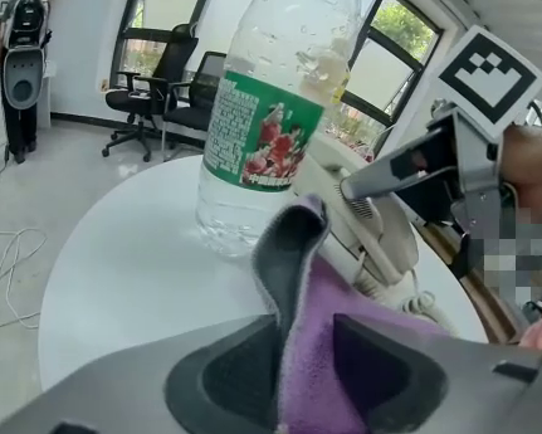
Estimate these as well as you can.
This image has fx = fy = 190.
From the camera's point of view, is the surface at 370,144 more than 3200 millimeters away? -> No.
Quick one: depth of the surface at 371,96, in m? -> 1.977 meters.
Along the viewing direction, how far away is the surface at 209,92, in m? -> 1.499 meters.
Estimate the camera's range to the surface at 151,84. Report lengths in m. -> 1.196 meters.
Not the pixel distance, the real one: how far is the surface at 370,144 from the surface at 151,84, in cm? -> 258.5 centimeters.
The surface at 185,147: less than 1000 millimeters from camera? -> No.
